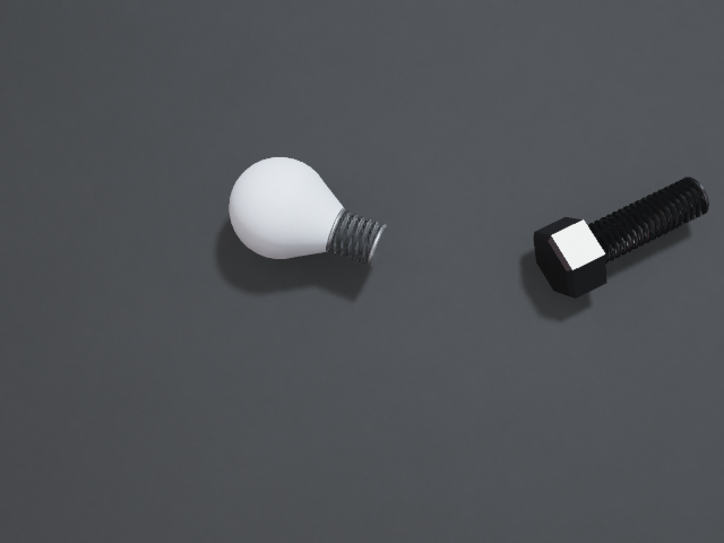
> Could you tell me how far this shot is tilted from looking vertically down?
roughly 20 deg
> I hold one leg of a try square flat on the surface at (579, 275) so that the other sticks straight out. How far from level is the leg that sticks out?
roughly 30 deg
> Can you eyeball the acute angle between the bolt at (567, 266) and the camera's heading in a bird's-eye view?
roughly 63 deg
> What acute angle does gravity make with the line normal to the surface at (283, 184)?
roughly 8 deg
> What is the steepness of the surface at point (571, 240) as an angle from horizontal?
roughly 0 deg
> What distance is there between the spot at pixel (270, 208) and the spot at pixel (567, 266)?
roughly 0.10 m
